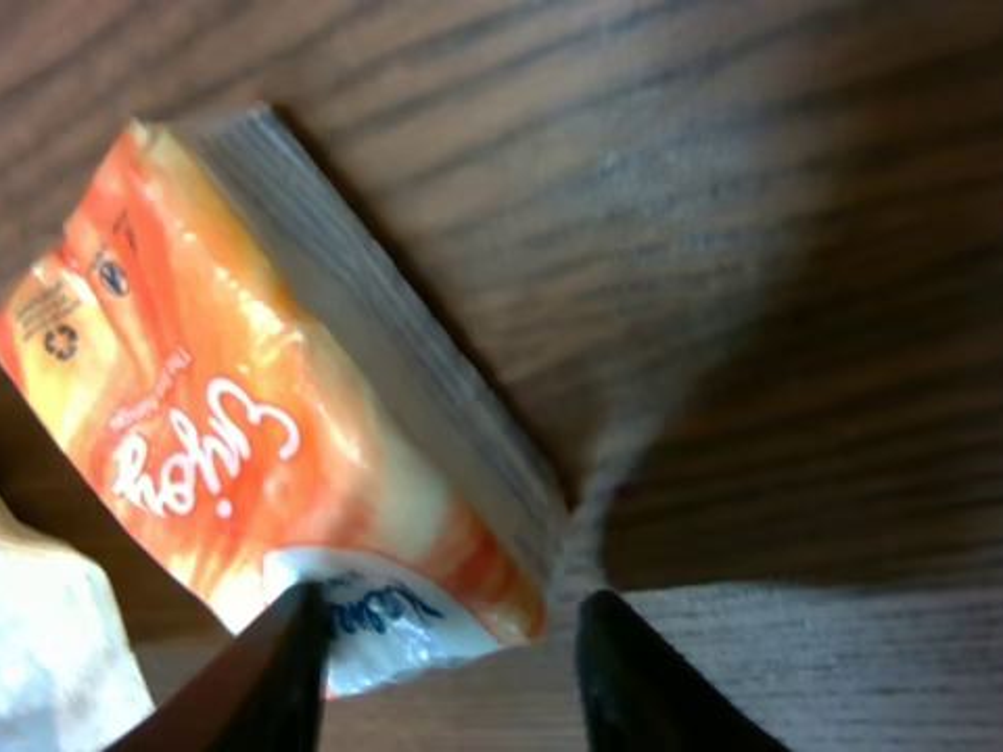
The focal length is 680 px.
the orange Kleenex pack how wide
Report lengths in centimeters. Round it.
Around 6 cm across.
